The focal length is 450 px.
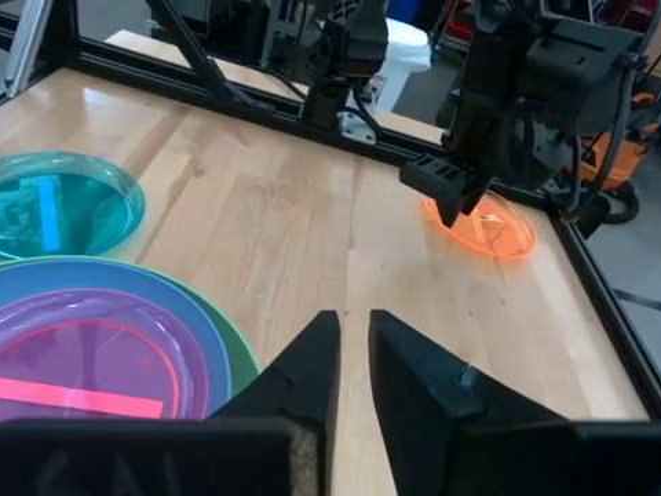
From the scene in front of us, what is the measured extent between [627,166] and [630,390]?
8.289 feet

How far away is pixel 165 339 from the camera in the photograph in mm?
300

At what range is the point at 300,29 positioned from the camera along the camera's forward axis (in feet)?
8.062

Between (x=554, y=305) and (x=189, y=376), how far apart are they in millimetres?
392

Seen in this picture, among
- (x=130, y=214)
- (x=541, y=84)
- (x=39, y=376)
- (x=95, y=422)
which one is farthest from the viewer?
(x=130, y=214)

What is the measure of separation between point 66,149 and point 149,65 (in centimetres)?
20.3

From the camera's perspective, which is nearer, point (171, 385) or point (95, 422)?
point (95, 422)

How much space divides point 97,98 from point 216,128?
14.6 cm

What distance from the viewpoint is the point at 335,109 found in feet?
1.915

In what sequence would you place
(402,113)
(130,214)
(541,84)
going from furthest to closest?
(402,113) → (130,214) → (541,84)

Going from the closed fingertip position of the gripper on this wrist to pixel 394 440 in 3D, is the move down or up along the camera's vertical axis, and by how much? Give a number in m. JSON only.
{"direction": "down", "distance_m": 0.017}

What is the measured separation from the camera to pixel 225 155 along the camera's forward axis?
51.2cm

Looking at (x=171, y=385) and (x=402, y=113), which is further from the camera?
(x=402, y=113)

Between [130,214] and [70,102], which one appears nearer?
[130,214]

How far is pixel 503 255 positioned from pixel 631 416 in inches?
7.80

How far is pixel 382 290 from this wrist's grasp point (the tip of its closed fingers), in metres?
0.321

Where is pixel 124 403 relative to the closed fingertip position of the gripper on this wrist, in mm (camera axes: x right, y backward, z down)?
(-132, -156, 77)

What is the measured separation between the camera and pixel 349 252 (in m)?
0.451

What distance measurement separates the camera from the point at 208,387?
0.263m

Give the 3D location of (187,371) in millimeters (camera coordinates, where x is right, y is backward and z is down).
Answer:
(-92, -282, 79)

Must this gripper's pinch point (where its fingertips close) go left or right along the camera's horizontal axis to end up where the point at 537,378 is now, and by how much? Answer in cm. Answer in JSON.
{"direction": "right", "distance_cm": 17.9}

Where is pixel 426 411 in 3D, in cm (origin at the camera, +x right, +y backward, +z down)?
(1.4, -6.8, 2.5)

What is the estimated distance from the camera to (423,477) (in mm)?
70

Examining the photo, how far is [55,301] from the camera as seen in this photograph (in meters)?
0.297

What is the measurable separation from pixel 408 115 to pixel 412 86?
1.722 ft

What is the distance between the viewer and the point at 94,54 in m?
0.567

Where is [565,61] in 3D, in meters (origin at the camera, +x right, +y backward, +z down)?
(0.177, -0.343, -0.141)
